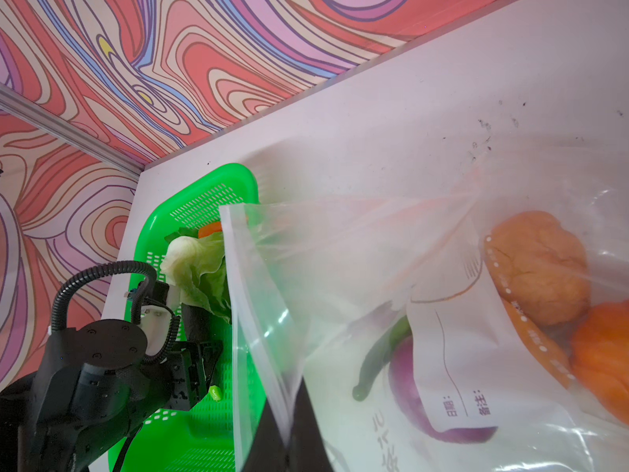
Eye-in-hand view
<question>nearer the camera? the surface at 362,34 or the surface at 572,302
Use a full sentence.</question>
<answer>Checking the surface at 362,34 against the surface at 572,302, the one with less depth is the surface at 572,302.</answer>
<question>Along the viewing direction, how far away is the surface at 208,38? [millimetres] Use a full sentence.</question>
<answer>The image puts the surface at 208,38 at a depth of 437 millimeters.</answer>
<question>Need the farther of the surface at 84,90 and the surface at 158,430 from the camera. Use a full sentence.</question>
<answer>Comparing how far the surface at 84,90 and the surface at 158,430 are from the camera, the farther is the surface at 84,90.</answer>
